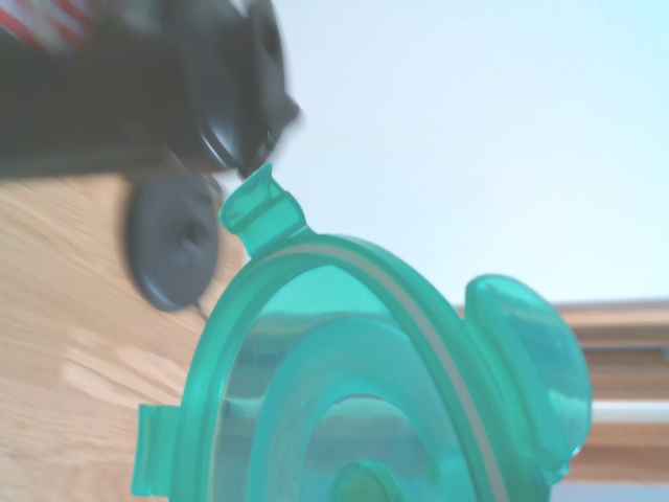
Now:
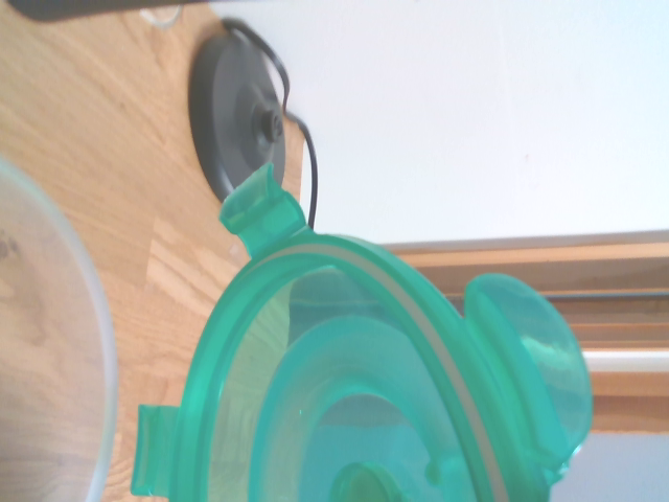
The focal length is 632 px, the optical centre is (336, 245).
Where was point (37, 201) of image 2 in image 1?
out of view
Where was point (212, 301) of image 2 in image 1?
[133, 392]
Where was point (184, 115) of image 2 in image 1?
[110, 232]
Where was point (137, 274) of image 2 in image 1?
[51, 378]
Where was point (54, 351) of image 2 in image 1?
out of view
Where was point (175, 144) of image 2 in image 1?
[98, 259]
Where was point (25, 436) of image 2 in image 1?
out of view
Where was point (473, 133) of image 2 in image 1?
[403, 227]
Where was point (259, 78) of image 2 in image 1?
[193, 189]
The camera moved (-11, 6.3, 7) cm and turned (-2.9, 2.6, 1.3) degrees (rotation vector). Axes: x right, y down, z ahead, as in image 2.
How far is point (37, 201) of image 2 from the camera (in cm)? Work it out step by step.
Same point in image 1: out of view, so can't triangulate
Depth by eye ≈ 33.5 cm
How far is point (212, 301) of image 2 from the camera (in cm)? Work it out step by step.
Same point in image 1: (133, 392)
Lens distortion: small
Without the rotation = (133, 392) rotated by (2.9, -2.6, -1.3) degrees = (106, 366)
Shift in x = 106 − 212 = -106 px
Pixels from centre = 106 − 336 = -230 px
Depth = (focal length × move right − pixels from centre × move ahead) / shift = (632 × (-11) − (-230) × 7) / (-106) = (-6952 − (-1610)) / (-106) = -5342 / (-106) = 50.4 cm
